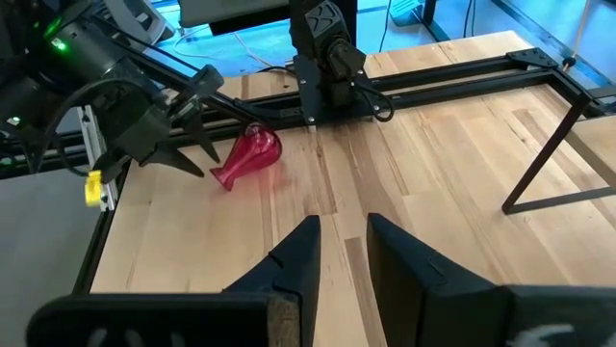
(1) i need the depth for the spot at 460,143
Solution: About 46.9 cm
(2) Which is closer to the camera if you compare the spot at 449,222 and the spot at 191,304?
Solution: The spot at 191,304
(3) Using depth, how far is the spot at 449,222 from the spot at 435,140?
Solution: About 14.6 cm
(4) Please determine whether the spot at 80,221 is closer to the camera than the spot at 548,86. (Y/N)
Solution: Y
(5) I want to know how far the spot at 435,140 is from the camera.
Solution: About 47.9 cm
